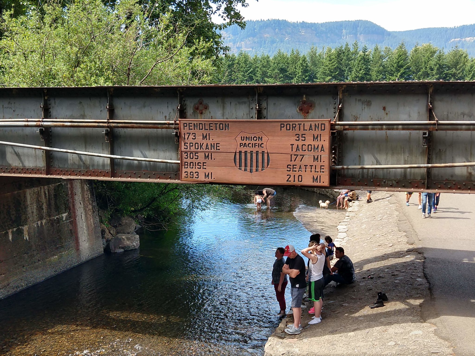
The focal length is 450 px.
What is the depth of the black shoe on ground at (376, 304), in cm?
1093.8
